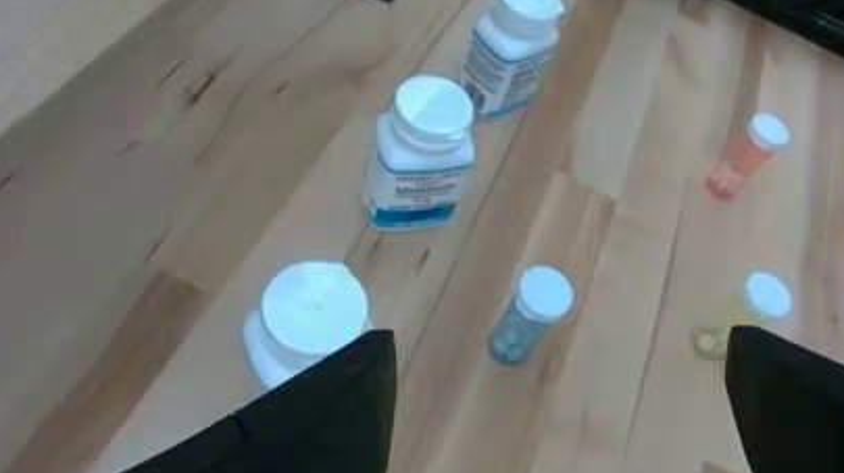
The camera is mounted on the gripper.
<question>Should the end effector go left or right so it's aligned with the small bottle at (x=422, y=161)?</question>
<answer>Left</answer>
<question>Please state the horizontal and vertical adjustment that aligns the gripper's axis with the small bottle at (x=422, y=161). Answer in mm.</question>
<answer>Left 49 mm; down 20 mm</answer>
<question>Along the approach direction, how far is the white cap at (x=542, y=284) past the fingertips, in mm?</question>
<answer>195 mm</answer>
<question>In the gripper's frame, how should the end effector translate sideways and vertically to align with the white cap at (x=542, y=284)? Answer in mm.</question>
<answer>Right 9 mm; down 71 mm</answer>
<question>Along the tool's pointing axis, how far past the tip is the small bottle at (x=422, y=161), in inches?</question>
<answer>9.1 in</answer>
